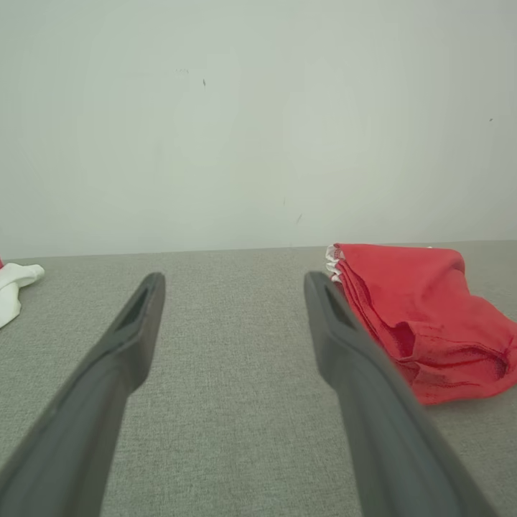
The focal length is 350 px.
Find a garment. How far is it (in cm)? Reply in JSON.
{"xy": [434, 322], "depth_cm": 26.3}
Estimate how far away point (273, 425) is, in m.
0.246
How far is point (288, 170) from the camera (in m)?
0.665
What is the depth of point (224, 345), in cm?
31.3
